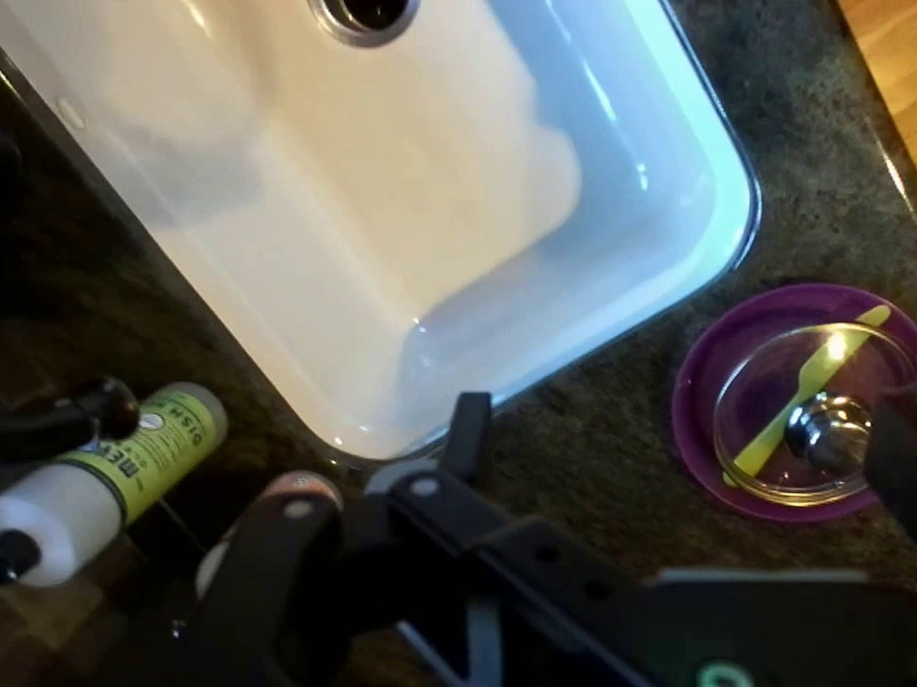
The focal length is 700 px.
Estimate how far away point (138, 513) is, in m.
0.477
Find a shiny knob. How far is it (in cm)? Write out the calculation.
Location: (830, 433)
Endpoints: (819, 471), (834, 397)
Span in the image = sqrt((834 - 819)^2 + (471 - 397)^2) = 76 px
Actual span ≈ 5.3 cm
Distance from the camera = focal length * actual span / span in the image = 700 * 5.3 / 76 = 48.8 cm
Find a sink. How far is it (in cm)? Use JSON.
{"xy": [655, 239], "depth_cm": 60.8}
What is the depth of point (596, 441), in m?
0.546
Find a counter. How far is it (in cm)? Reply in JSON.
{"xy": [589, 459], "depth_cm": 55.1}
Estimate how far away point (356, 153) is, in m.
0.720
